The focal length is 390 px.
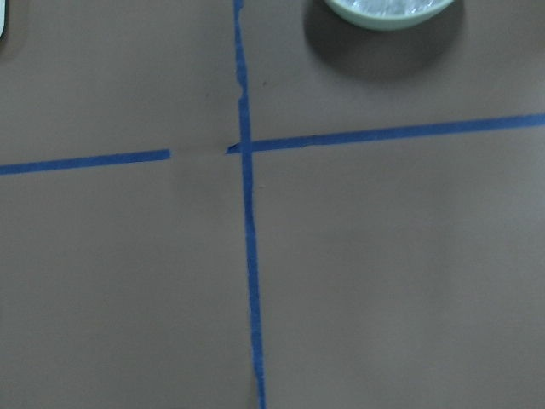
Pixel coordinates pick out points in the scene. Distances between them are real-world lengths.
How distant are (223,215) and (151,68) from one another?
0.157 metres

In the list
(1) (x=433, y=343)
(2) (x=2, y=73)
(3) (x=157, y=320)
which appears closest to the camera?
(1) (x=433, y=343)

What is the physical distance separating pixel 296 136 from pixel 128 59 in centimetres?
18.2

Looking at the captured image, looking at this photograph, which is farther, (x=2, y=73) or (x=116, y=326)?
(x=2, y=73)

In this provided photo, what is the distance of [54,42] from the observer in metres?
0.393

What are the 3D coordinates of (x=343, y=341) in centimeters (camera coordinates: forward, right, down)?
(33.0, 5.9, 11.6)

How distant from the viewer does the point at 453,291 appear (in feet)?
1.047

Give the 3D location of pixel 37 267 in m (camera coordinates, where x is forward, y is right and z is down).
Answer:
(0.380, -0.228, 0.063)

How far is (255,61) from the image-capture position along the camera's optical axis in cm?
35.8

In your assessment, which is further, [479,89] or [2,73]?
[2,73]

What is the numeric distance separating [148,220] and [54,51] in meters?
0.199

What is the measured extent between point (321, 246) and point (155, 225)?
0.502 feet

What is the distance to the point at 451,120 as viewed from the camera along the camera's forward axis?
12.93 inches

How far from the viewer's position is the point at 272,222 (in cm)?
34.6

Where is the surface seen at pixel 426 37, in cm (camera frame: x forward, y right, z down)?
(33.6, 13.0, -14.2)

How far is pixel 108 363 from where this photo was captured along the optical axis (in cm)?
36.2

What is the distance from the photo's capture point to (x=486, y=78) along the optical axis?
326mm

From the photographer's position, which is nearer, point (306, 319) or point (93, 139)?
point (306, 319)

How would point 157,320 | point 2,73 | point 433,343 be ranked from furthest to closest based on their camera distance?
point 2,73 > point 157,320 > point 433,343

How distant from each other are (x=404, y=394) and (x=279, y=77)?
289mm

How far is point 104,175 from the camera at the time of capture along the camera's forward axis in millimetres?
375

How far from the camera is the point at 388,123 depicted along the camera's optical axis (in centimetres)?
33.6

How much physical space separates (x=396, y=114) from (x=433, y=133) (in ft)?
0.114
